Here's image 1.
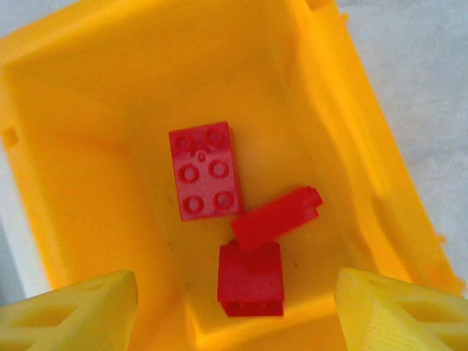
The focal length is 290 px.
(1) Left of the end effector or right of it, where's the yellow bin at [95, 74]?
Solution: left
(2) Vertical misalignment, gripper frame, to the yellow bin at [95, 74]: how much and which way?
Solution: 0.058 meters up
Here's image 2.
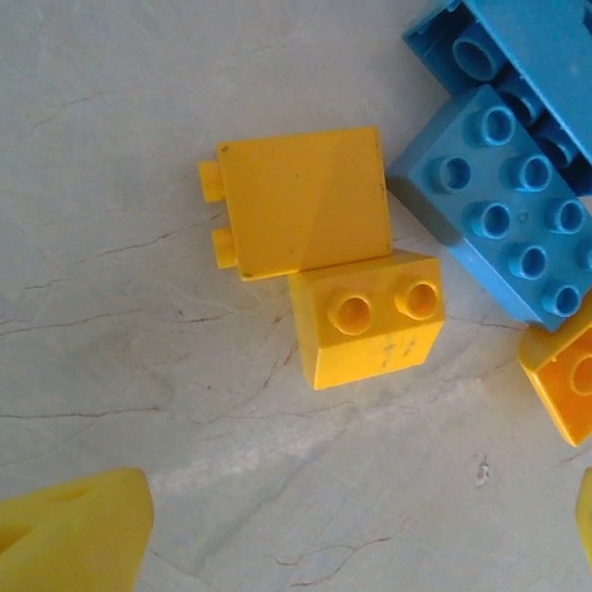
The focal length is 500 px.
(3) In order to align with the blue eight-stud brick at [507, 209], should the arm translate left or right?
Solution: right
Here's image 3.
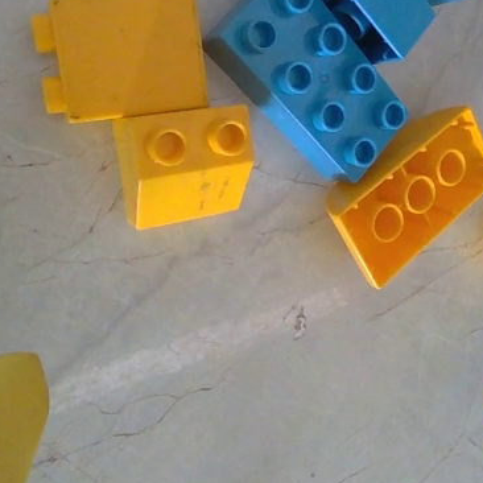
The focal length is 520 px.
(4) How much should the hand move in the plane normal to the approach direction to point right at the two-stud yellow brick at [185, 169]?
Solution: 0.020 meters to the left; 0.018 meters up
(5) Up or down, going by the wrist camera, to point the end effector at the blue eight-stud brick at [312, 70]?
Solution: up
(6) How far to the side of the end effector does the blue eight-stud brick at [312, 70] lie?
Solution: 0.014 meters to the right
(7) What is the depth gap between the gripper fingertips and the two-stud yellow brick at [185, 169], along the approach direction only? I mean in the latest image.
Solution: around 0.052 meters
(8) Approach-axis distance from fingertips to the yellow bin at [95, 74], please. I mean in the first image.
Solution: around 0.061 meters
